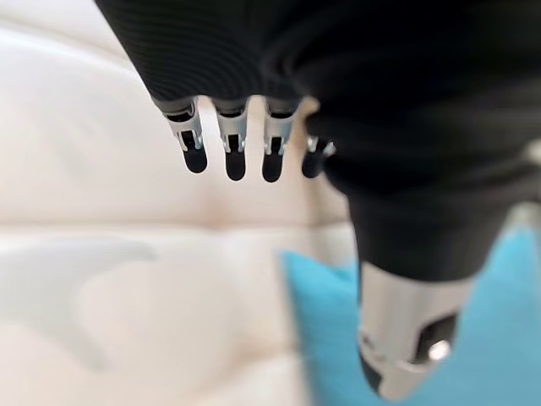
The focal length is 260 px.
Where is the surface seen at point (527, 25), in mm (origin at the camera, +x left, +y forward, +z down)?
(-45, 47, -35)

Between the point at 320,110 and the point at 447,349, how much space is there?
92 mm

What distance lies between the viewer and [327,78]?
65 millimetres

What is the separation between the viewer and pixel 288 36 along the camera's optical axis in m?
0.063

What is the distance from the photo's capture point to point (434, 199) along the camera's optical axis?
6.1cm

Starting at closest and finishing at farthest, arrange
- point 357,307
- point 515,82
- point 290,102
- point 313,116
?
point 515,82, point 313,116, point 290,102, point 357,307

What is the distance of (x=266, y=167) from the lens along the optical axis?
0.649 feet

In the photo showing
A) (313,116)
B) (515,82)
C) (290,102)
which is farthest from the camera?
(290,102)

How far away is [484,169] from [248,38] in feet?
0.212

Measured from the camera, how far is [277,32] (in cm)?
6.4

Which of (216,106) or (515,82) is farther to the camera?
(216,106)

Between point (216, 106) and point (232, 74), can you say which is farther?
point (216, 106)

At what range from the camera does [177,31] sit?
6.9cm

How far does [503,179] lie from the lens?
0.058 meters

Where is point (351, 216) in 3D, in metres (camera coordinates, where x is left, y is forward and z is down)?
(-0.022, 0.078, 0.000)

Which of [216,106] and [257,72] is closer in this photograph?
[257,72]

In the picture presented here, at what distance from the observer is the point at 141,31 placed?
68 mm

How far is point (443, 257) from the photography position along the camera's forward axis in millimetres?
75

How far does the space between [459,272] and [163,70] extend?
4.24 inches

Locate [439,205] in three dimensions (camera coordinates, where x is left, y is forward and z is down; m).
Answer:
(-0.037, 0.061, -0.003)

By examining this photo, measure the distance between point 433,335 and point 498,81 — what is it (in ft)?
0.247

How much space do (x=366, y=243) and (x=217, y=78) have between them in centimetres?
7.1

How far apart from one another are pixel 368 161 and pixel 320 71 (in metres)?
0.025
